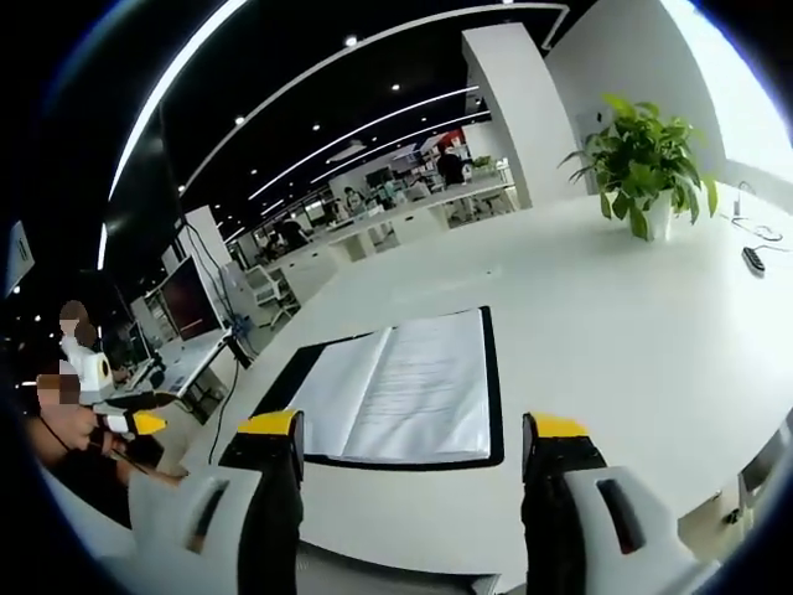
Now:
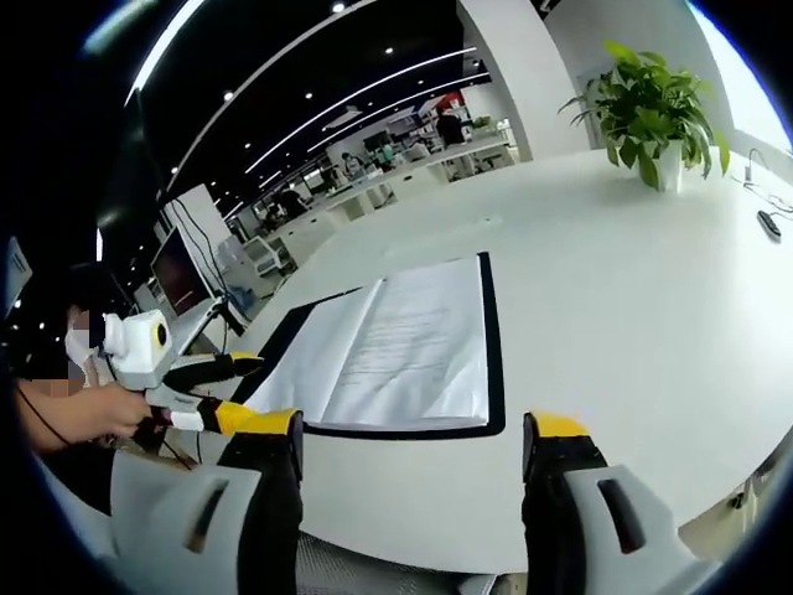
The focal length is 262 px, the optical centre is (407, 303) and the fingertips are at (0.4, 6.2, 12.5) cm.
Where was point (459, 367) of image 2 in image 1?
[466, 411]
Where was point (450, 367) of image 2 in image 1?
[458, 410]
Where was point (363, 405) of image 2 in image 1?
[382, 442]
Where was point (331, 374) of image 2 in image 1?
[348, 414]
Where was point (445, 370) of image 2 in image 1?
[454, 412]
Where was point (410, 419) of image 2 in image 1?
[426, 454]
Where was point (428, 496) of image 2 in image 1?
[442, 515]
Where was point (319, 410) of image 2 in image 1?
[339, 445]
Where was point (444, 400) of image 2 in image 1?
[454, 438]
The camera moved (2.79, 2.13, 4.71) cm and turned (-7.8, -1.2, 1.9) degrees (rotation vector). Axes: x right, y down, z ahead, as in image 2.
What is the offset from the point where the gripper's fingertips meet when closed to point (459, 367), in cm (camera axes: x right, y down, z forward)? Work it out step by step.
Match in image 1: (466, 411)
Lens distortion: too large to triangulate
Depth: about 24.9 cm
Right of the camera: about 5.1 cm
Down from the camera: about 6.3 cm
Offset = (right, down, depth) - fingertips = (5.1, 6.3, 24.9) - (0.4, 6.2, 12.5) = (4.7, 0.1, 12.4) cm
If I closed now, would that point be between the fingertips? no
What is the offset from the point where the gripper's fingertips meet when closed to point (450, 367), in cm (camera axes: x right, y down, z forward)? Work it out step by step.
Match in image 1: (458, 410)
Lens distortion: too large to triangulate
Depth: about 25.5 cm
Right of the camera: about 4.4 cm
Down from the camera: about 6.5 cm
Offset = (right, down, depth) - fingertips = (4.4, 6.5, 25.5) - (0.4, 6.2, 12.5) = (4.0, 0.3, 13.0) cm
If I closed now, would that point be between the fingertips? no
